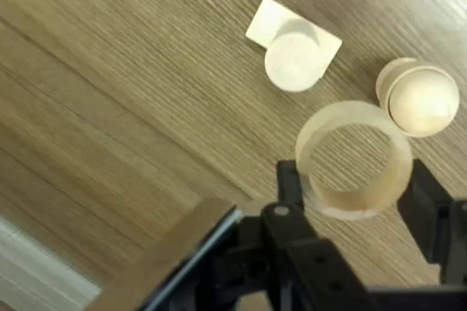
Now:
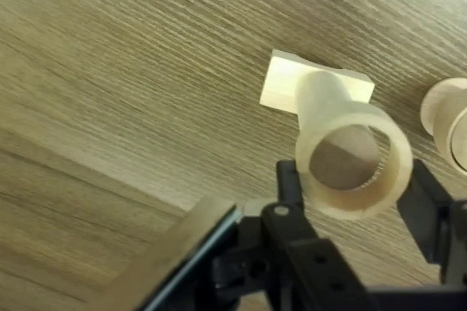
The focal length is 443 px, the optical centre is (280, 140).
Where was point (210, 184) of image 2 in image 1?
[187, 103]
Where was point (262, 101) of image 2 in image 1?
[247, 34]
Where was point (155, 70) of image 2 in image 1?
out of view
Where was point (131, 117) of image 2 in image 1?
[134, 27]
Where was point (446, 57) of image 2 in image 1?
[407, 39]
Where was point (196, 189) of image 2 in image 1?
[175, 105]
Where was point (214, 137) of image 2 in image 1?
[200, 62]
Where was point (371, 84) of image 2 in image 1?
[339, 41]
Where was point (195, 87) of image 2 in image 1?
[194, 13]
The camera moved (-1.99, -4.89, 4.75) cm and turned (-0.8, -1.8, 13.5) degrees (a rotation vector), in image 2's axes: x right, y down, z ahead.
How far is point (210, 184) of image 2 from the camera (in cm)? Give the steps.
Same point in image 1: (187, 103)
Lens distortion: small
Corrected for the turn = (187, 103) rotated by (0.8, 1.8, -13.5) degrees = (194, 118)
Shift in y = 118 - 184 = -66 px
Pixels from centre = 118 - 140 = -22 px
Depth = (focal length * move down - pixels from centre * move ahead) / shift = (443 * (-4.89) - (-22) * 4.75) / (-66) = (-2166.27 - (-104.5)) / (-66) = -2061.77 / (-66) = 31.2 cm
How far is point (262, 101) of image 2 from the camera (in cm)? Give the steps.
Same point in image 1: (247, 34)
Lens distortion: small
Corrected for the turn = (247, 34) rotated by (0.8, 1.8, -13.5) degrees = (236, 37)
Shift in y = 37 - 101 = -64 px
Pixels from centre = 37 - 140 = -103 px
Depth = (focal length * move down - pixels from centre * move ahead) / shift = (443 * (-4.89) - (-103) * 4.75) / (-64) = (-2166.27 - (-489.25)) / (-64) = -1677.02 / (-64) = 26.2 cm
